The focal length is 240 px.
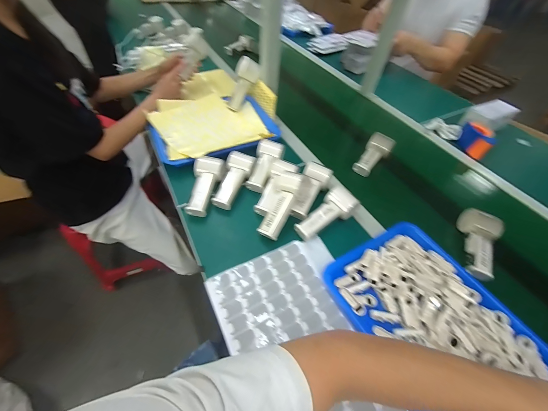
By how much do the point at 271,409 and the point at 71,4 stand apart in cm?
191.6

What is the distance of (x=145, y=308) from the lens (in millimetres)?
1159

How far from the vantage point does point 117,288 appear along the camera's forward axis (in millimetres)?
1115

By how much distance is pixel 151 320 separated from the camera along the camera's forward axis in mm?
1161

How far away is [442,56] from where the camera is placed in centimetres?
108.7

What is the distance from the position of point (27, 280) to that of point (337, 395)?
1667 mm

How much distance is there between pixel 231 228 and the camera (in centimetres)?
55.0

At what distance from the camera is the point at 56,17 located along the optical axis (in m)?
1.280

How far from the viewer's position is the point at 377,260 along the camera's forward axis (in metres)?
0.457

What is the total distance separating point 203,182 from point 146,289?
0.905 m

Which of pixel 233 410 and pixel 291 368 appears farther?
pixel 291 368

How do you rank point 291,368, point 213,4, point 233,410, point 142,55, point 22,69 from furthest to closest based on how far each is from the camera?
point 213,4 → point 142,55 → point 22,69 → point 291,368 → point 233,410

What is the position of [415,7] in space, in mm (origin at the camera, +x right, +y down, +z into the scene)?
(643, -897, 1065)

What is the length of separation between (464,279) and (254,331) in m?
0.397

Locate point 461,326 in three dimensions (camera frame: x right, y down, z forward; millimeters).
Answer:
(307, 198, 386)

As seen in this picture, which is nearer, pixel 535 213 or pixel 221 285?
pixel 221 285

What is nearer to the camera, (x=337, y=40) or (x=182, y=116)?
(x=182, y=116)

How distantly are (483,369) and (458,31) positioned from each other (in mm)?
1363

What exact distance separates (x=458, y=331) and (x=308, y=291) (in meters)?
0.246

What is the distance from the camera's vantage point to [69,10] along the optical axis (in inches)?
48.95

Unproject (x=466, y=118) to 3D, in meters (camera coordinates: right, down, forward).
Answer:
(0.640, -0.289, 0.781)

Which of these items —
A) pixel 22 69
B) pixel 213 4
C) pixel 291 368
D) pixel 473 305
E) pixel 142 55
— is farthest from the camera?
pixel 213 4

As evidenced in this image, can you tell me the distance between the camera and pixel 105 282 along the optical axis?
109.2 cm
